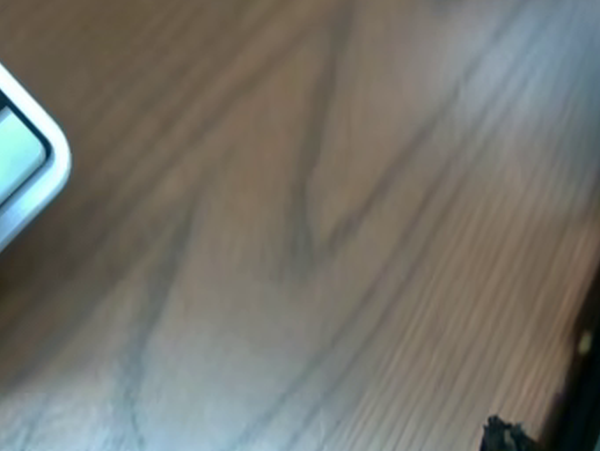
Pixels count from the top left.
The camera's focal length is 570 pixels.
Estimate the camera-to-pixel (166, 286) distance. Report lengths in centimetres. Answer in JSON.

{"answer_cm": 18.1}

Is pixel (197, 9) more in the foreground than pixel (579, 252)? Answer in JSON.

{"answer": true}

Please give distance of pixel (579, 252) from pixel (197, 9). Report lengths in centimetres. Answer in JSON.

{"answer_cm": 22.9}

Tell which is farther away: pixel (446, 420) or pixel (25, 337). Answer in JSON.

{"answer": "pixel (446, 420)"}

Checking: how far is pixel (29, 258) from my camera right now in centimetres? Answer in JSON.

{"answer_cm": 15.7}

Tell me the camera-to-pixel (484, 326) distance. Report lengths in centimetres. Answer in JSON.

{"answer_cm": 26.8}

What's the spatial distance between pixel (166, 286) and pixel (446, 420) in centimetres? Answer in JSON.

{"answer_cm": 13.8}

